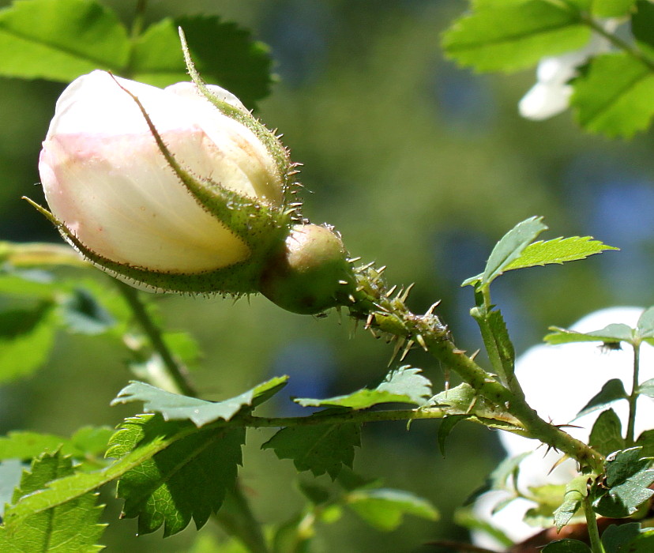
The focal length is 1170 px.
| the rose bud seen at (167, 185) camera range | 0.087 m. |
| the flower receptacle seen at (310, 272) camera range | 0.088 m. |
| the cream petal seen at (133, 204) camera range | 0.086 m. |
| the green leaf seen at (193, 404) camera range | 0.081 m. |
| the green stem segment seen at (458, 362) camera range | 0.085 m. |
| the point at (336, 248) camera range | 0.090 m. |
